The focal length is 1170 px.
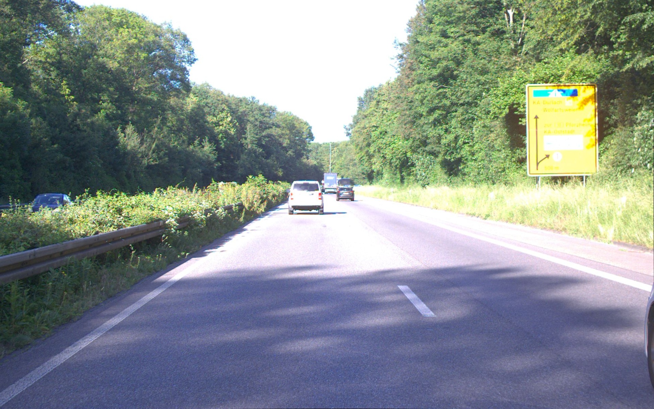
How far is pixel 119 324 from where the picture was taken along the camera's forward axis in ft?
42.2

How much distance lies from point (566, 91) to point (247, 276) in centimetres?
3482

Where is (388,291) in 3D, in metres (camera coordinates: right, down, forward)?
(0.92, 1.32, 16.98)

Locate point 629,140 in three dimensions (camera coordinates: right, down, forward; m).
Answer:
(12.24, -2.38, 46.87)

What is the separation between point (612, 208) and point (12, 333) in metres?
25.1

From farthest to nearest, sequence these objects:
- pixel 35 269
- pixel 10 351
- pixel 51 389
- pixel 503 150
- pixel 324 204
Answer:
pixel 503 150, pixel 324 204, pixel 35 269, pixel 10 351, pixel 51 389

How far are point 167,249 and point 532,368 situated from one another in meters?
13.7

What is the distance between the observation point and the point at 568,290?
17295 millimetres

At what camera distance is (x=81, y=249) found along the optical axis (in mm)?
15755

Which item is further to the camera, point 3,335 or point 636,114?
point 636,114

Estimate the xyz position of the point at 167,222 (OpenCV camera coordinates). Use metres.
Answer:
(-3.25, 0.45, 24.11)

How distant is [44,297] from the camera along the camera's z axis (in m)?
13.6

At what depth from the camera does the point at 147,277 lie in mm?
18323

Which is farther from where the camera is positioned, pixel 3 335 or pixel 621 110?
pixel 621 110

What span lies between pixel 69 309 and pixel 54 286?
2.32 feet

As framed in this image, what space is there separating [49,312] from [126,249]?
714 centimetres

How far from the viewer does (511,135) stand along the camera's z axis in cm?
7194

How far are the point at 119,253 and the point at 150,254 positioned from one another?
306 cm

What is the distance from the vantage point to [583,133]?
51.5 metres

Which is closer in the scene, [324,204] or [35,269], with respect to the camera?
[35,269]

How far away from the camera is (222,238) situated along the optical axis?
3131cm

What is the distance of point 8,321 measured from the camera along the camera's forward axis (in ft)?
39.2

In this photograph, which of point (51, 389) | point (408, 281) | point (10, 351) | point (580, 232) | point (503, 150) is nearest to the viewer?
point (51, 389)
